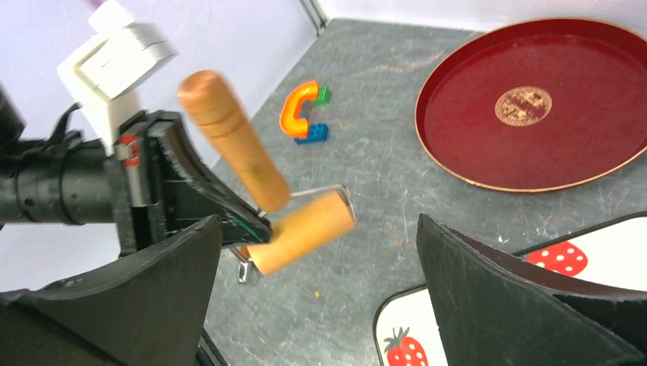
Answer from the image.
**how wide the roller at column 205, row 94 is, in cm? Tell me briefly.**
The roller at column 205, row 94 has a width of 2.6 centimetres.

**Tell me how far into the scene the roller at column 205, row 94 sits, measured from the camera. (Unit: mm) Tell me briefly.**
In this image, the depth of the roller at column 205, row 94 is roughly 179 millimetres.

